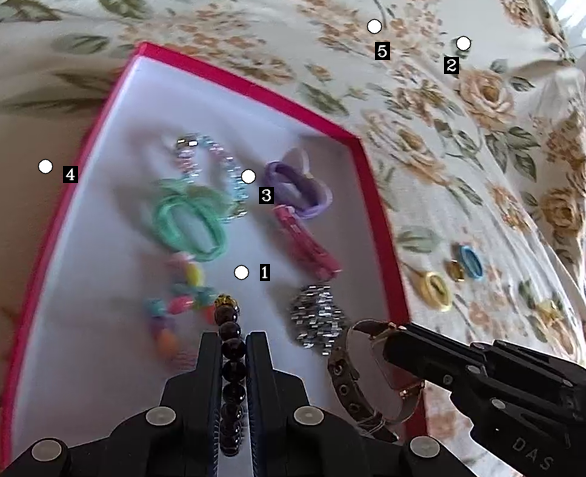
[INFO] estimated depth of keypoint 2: 24 inches
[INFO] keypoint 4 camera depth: 7 inches
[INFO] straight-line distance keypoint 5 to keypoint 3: 18 inches
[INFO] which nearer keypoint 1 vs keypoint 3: keypoint 1
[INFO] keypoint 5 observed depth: 21 inches
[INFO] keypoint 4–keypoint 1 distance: 5 inches
